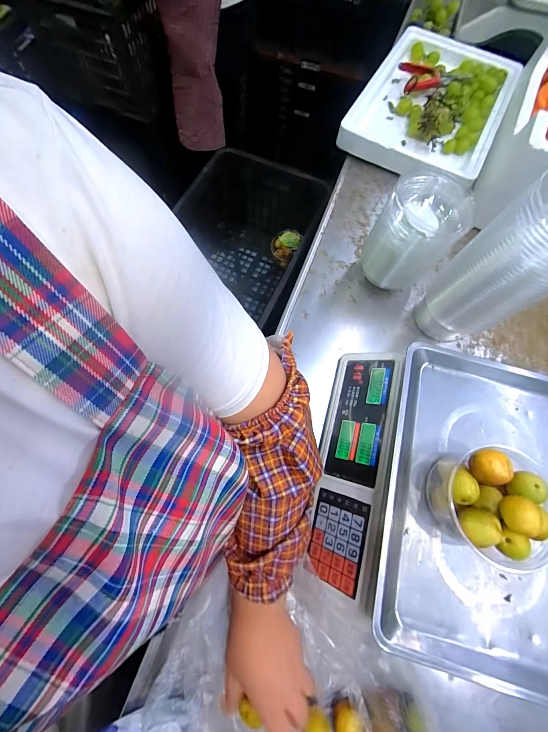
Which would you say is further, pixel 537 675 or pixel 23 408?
pixel 537 675

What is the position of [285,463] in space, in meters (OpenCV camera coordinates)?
(0.009, 0.089, 0.282)

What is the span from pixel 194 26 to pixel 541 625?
1.301 meters

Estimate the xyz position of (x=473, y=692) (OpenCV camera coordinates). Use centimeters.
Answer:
(25.1, 41.1, 41.6)

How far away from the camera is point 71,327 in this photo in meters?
0.118

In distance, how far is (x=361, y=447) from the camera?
42.8 centimetres

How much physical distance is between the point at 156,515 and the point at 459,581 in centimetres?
35.7

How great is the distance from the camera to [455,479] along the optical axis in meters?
0.330

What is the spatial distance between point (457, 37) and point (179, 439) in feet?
3.793

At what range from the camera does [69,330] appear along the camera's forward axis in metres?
0.118

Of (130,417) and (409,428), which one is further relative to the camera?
(409,428)

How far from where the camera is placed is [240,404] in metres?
0.235

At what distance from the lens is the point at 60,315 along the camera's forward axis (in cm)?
11.4

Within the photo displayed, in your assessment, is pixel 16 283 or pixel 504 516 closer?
pixel 16 283

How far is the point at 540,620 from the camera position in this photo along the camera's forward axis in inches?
13.73

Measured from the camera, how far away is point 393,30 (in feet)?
3.674

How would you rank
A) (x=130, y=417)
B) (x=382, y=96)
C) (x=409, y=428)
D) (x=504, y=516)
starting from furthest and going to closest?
(x=382, y=96) > (x=409, y=428) > (x=504, y=516) > (x=130, y=417)

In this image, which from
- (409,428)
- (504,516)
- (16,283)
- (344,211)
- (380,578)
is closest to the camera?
(16,283)

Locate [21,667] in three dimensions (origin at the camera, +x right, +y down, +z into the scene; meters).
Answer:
(-0.114, 0.135, 0.135)

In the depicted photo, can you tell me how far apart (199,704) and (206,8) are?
1.397 metres

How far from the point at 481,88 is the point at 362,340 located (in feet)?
2.304

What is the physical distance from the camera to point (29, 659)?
0.453ft

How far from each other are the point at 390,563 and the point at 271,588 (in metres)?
0.139
